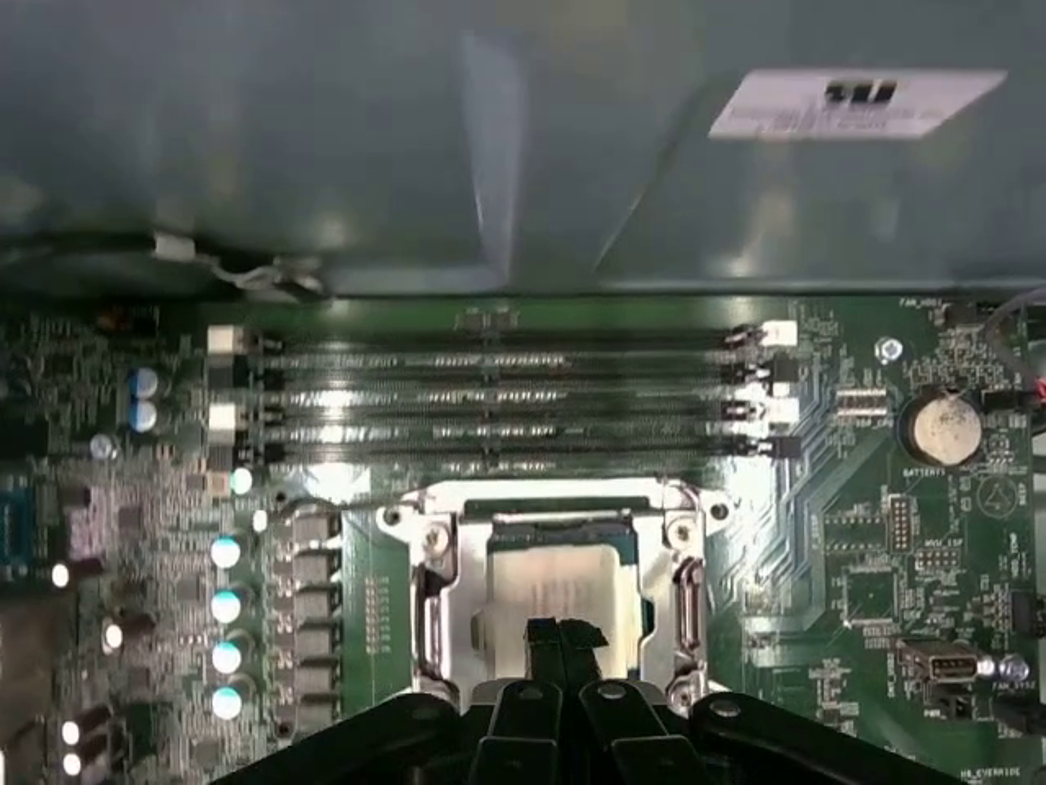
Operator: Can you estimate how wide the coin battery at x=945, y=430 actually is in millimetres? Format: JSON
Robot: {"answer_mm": 23}
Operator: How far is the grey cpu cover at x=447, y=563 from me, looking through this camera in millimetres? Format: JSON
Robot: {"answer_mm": 182}
